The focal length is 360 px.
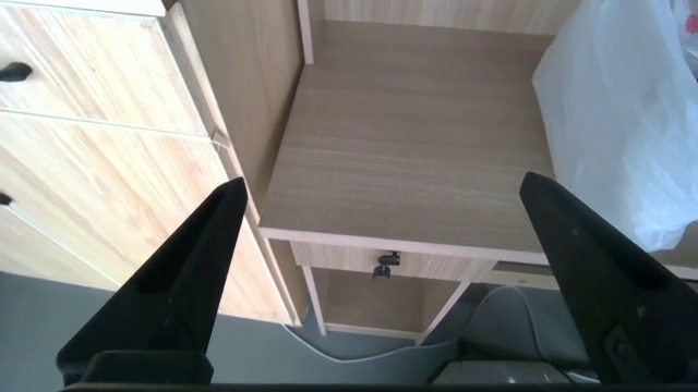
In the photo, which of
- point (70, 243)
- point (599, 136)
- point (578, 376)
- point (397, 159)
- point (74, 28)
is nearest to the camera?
point (74, 28)

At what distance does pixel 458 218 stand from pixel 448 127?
0.155 metres

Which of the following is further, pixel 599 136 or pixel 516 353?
pixel 516 353

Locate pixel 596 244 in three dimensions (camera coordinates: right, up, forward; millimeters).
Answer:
(64, -10, 90)

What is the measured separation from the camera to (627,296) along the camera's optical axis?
0.263 ft

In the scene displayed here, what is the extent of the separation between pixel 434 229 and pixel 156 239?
0.458 m

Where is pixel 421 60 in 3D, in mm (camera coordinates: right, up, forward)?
(133, 244, 611)

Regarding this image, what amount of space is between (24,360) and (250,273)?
0.853 meters

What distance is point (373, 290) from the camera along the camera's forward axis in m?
0.968

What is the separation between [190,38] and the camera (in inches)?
11.44

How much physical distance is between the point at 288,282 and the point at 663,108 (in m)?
0.653

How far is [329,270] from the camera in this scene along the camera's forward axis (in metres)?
0.987

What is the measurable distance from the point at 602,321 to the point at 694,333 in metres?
0.020

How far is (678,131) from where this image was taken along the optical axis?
27.3 centimetres

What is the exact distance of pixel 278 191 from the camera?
0.456 meters

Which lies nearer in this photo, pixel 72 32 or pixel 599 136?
pixel 72 32

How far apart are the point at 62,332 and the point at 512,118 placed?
4.266 feet

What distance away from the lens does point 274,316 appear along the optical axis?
0.931m

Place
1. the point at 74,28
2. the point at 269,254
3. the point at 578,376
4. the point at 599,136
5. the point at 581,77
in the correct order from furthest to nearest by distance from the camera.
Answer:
the point at 578,376, the point at 269,254, the point at 581,77, the point at 599,136, the point at 74,28

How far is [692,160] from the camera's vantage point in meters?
0.276

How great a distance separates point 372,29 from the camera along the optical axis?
65.8 centimetres

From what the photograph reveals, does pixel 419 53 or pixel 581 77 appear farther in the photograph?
pixel 419 53

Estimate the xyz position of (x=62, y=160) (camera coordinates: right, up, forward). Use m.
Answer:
(-0.343, 0.053, 0.443)
